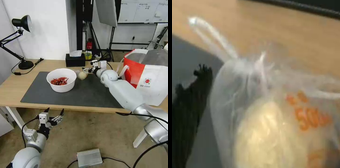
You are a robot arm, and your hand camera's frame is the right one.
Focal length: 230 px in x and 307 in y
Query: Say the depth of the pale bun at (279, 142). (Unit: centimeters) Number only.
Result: 16.9
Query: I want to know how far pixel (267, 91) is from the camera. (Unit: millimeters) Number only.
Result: 187
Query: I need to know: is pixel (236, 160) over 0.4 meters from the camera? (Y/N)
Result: N
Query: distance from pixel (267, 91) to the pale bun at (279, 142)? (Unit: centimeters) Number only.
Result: 3.4
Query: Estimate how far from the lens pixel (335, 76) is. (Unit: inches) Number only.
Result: 10.2
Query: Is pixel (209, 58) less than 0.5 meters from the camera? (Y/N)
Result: Y
